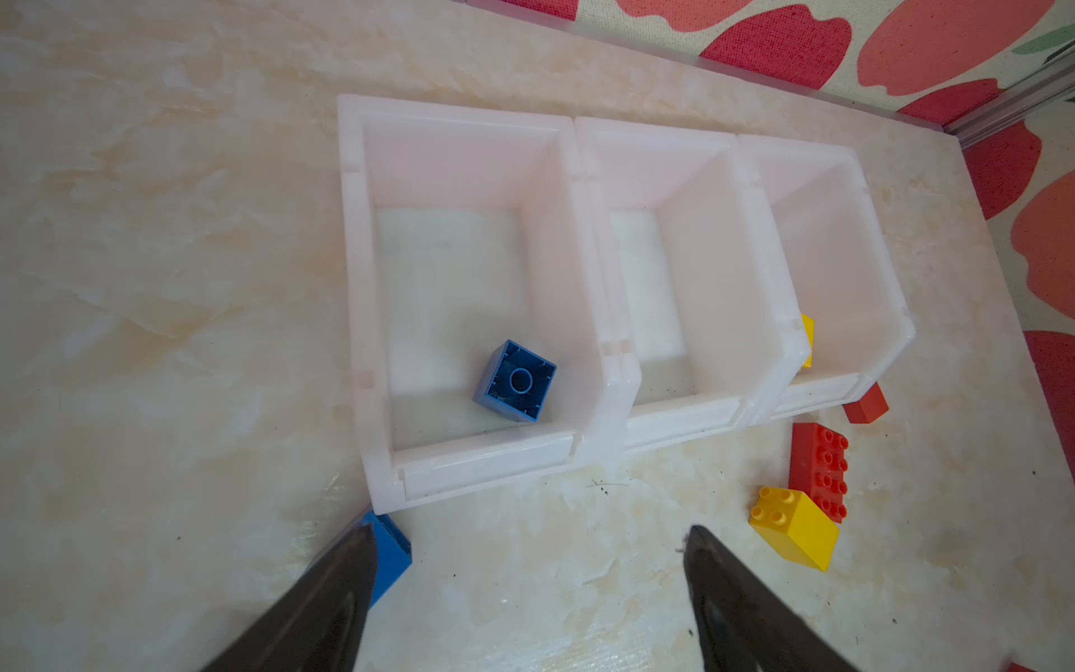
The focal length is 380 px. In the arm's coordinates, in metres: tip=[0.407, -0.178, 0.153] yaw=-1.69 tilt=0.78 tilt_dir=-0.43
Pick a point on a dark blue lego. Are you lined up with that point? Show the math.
Dark blue lego: pixel (517, 379)
Spot straight below the gripper: (464, 491)
Error right in the picture ≈ 0.027 m
Error up in the picture ≈ 0.055 m
Picture right, in the arm's axes = (cos(yaw), sin(yaw)) = (cos(-1.69), sin(-1.69)) = (-0.119, -0.993)
Picture up, in the arm's axes = (-sin(yaw), cos(yaw)) = (0.993, -0.119)
Move = error right × picture right + error up × picture up = 0.027 × (-0.119, -0.993) + 0.055 × (0.993, -0.119) = (0.051, -0.033) m
Goal = tip + move = (0.407, -0.178) + (0.051, -0.033) = (0.458, -0.211) m
Distance to move = √(0.051² + (-0.033)²) = 0.061 m
Lined up (within 0.02 m)? 0.061 ≥ 0.02, so no
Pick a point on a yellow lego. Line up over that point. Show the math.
Yellow lego: pixel (789, 521)
Spot straight below the gripper: (464, 491)
Error right in the picture ≈ 0.224 m
Error up in the picture ≈ -0.029 m
Picture right, in the arm's axes = (cos(yaw), sin(yaw)) = (cos(-1.69), sin(-1.69)) = (-0.119, -0.993)
Picture up, in the arm's axes = (-sin(yaw), cos(yaw)) = (0.993, -0.119)
Move = error right × picture right + error up × picture up = 0.224 × (-0.119, -0.993) + (-0.029) × (0.993, -0.119) = (-0.055, -0.219) m
Goal = tip + move = (0.407, -0.178) + (-0.055, -0.219) = (0.352, -0.397) m
Distance to move = √((-0.055)² + (-0.219)²) = 0.226 m
Lined up to begin with (within 0.02 m)? 0.226 ≥ 0.02, so no
